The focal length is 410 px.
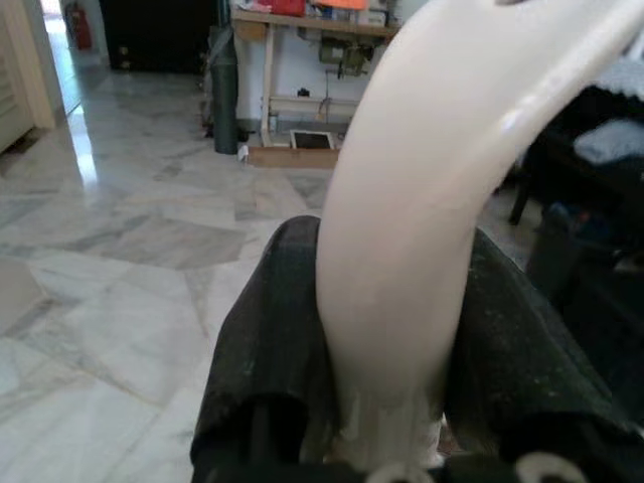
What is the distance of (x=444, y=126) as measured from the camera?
0.084m

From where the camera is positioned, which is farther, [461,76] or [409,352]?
[461,76]

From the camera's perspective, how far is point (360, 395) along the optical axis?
0.217 feet

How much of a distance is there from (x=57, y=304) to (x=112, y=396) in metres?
0.394

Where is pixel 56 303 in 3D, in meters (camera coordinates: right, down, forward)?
(-0.753, 0.194, 1.170)

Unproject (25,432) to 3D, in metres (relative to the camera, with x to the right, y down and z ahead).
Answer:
(-0.613, 0.409, 0.858)

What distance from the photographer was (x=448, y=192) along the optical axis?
0.084 metres

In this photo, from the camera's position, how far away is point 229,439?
8.4 cm

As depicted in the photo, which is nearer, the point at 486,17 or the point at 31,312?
the point at 486,17

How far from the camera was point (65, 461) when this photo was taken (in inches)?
32.26

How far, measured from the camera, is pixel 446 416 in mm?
71

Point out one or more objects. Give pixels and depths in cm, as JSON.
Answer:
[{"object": "cream dustpan handle", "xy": [423, 192], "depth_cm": 8.5}]

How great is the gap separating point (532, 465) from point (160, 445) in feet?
3.165

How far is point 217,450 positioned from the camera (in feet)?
0.277

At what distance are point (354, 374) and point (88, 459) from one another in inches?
39.16

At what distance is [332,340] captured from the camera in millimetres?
64

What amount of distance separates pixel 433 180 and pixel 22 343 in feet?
4.135
